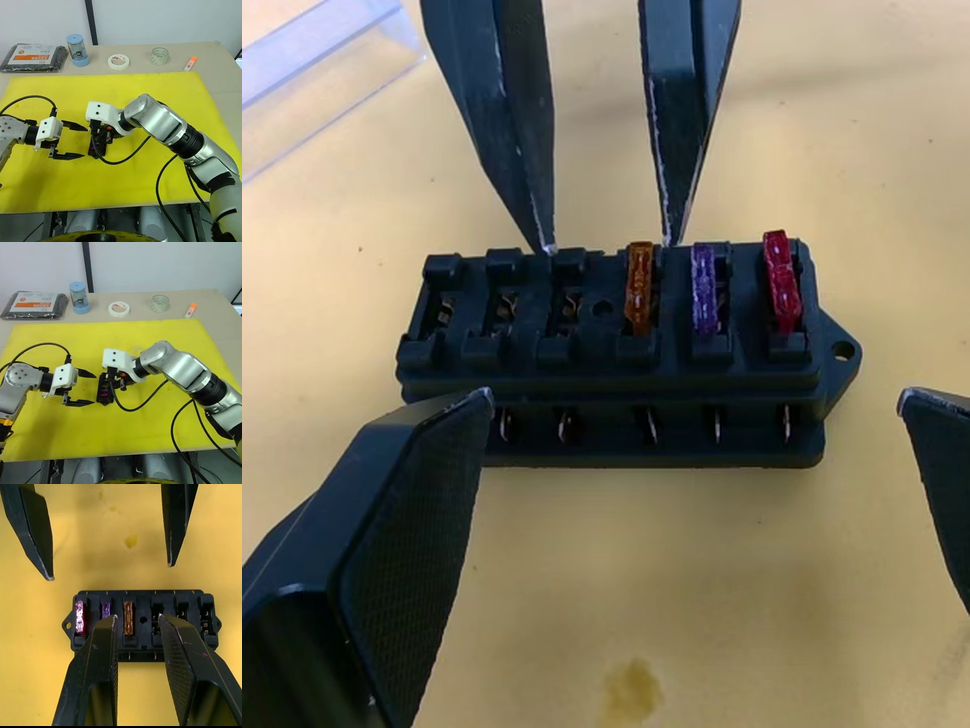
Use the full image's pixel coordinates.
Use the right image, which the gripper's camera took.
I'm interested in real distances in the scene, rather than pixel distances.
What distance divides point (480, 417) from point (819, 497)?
7.4 centimetres

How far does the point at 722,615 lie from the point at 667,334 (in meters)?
0.057

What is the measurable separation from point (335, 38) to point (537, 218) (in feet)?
0.578

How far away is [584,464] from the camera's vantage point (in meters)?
0.138

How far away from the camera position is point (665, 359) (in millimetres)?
120

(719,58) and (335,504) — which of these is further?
(719,58)

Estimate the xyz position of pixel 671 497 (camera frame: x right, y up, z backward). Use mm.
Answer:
(14, -29, -133)

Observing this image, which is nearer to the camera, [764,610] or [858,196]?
[764,610]

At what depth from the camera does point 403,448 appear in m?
0.072

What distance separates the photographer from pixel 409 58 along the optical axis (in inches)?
9.74

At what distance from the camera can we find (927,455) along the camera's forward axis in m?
0.090

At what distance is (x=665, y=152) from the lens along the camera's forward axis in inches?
4.24

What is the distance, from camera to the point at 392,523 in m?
0.066

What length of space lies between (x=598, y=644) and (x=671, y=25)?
0.112 m

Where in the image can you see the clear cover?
(290, 83)

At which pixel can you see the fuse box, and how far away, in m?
(620, 353), 0.118 m

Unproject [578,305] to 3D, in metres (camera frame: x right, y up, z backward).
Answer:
(-0.007, 0.013, -0.134)

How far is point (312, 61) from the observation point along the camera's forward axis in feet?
0.796

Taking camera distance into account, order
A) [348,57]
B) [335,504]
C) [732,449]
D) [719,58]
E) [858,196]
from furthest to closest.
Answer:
[348,57] > [858,196] > [732,449] > [719,58] > [335,504]
